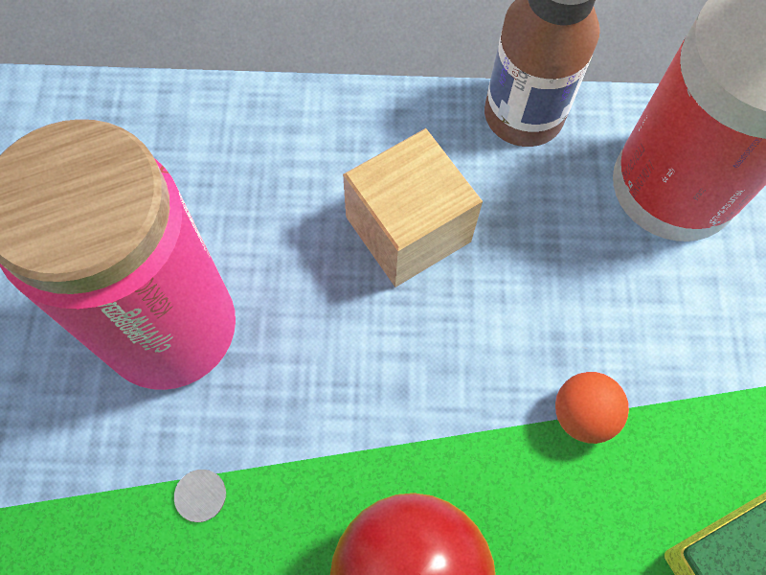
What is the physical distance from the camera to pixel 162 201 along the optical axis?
256 millimetres

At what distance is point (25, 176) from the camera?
0.254 metres

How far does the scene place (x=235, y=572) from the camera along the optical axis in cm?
34.0

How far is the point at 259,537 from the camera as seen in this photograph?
1.133 feet

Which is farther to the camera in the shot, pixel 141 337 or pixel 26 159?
pixel 141 337

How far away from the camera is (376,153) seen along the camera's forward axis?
0.420 m

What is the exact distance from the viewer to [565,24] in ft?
1.122

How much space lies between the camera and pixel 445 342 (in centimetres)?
38.0

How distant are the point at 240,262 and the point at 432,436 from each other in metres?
0.132

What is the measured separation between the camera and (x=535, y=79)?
1.207 feet

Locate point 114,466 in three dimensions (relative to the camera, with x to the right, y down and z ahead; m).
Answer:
(-0.125, 0.083, 0.356)

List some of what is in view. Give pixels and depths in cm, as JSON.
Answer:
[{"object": "jar", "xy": [112, 252], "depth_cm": 24.4}, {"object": "ball", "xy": [592, 407], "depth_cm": 33.6}]

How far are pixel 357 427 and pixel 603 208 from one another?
17.6 cm

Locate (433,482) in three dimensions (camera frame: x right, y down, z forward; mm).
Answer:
(23, 91, 355)

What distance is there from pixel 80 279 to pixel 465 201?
0.589ft

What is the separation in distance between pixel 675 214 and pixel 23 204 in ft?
0.963

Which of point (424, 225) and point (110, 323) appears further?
point (424, 225)

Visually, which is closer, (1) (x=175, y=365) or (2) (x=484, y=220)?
(1) (x=175, y=365)
